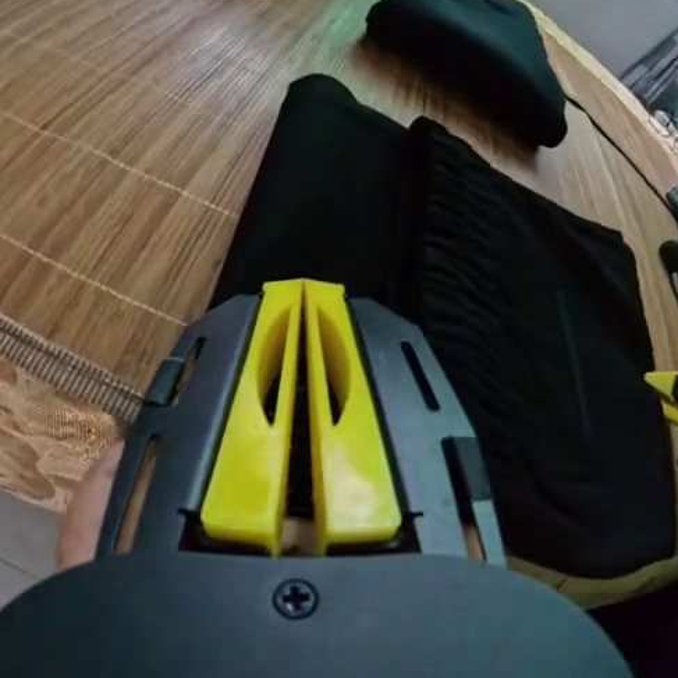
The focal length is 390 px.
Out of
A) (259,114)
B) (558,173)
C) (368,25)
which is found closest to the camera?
(259,114)

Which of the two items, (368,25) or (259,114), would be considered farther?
(368,25)

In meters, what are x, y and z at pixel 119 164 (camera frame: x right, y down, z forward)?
(-0.152, -0.119, 0.227)

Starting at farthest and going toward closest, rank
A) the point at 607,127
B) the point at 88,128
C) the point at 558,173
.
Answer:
the point at 607,127 > the point at 558,173 > the point at 88,128

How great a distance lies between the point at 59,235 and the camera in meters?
0.194

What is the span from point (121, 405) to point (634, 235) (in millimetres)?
882

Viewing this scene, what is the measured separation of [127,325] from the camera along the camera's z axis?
0.200 meters

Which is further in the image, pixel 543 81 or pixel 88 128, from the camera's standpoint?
pixel 543 81

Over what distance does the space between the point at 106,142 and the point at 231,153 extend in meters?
0.097

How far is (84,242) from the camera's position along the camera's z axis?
0.201 meters

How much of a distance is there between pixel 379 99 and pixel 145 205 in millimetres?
312

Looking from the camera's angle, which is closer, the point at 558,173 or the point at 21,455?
the point at 21,455

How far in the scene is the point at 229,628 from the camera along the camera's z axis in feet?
0.151

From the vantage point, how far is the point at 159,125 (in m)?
0.253

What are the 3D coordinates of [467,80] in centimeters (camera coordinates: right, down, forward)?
(19.6, -36.4, 47.5)

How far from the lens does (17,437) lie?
0.177 m

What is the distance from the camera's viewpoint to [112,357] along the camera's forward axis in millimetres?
191

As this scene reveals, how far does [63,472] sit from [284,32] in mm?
495

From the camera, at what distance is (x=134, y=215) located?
223 millimetres

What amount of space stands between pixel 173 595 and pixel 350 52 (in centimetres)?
54.9

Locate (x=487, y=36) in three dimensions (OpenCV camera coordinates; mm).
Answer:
(240, -441, 459)

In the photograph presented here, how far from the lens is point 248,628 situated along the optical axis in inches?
1.83

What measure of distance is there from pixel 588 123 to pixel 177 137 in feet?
3.398
